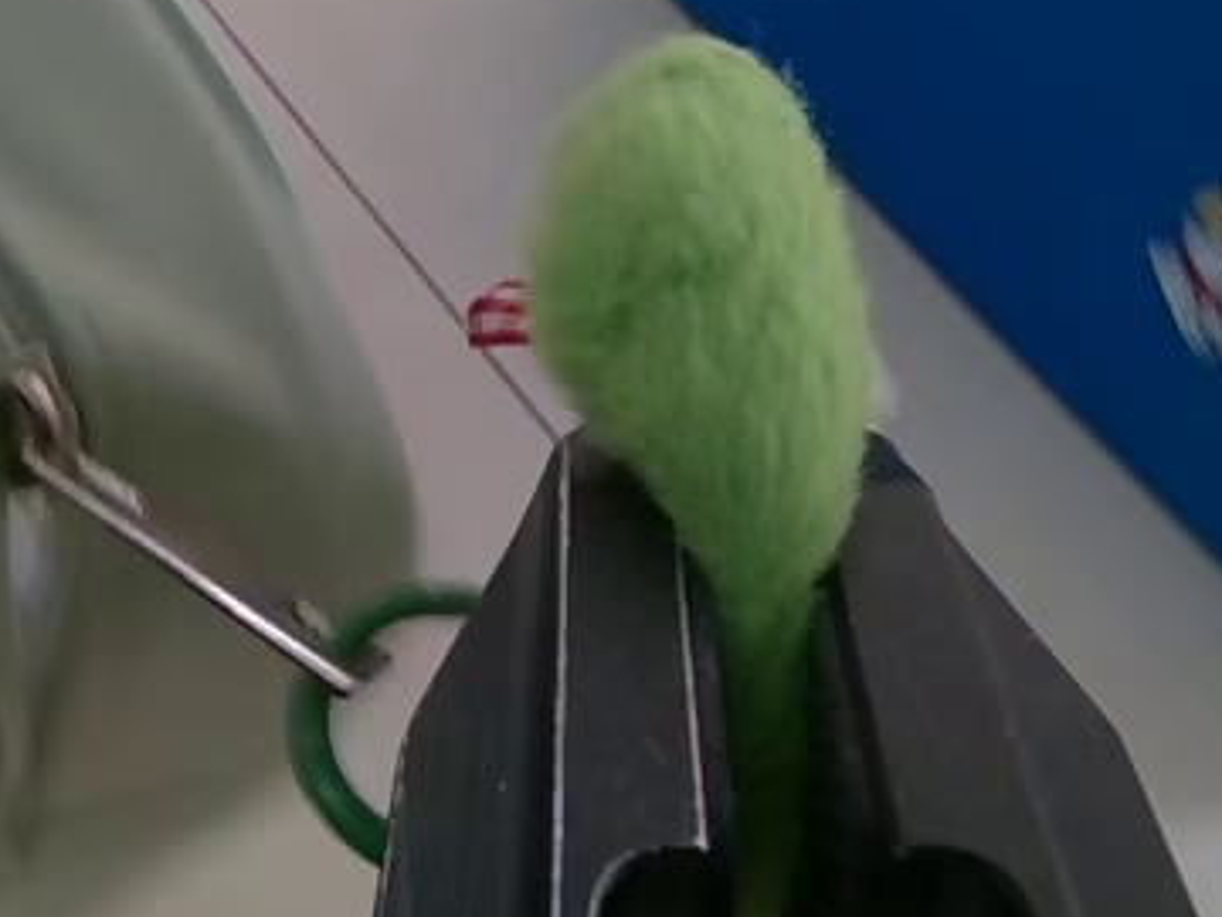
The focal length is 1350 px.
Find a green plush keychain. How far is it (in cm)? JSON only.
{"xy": [704, 273], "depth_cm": 7.1}
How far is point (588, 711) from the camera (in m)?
0.06
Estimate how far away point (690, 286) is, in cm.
7.1
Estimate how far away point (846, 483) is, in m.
0.07
